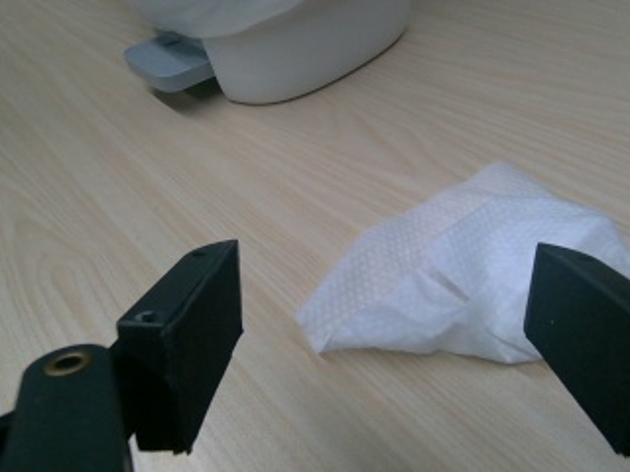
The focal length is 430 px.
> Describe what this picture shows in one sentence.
Two dark gripper fingers reach over a light wood-grain surface toward a crumpled white tissue, with a pale rounded container with a grey pedal-like tab in the background.
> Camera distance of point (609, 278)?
7.6 cm
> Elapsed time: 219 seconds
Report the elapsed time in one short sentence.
The elapsed time is 219 seconds.
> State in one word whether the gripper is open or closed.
Open
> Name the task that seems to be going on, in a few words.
Picking up a crumpled tissue
